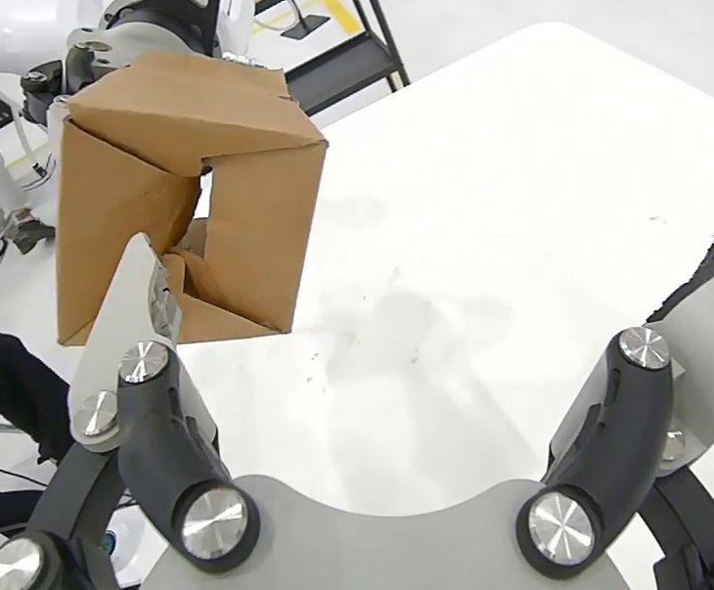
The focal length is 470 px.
Which is farther from the spot the photo was taken from, the point at (x=226, y=182) or the point at (x=195, y=61)? Answer in JSON.
Answer:
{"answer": "point at (x=195, y=61)"}
between the point at (x=691, y=220) and the point at (x=538, y=30) which is further from camera
Answer in JSON.
Answer:
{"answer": "point at (x=538, y=30)"}
Give the range difference of the point at (x=300, y=477) relative to the carton at (x=190, y=189). Give it in centimetres. Answer in JSON.
Answer:
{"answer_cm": 20.3}
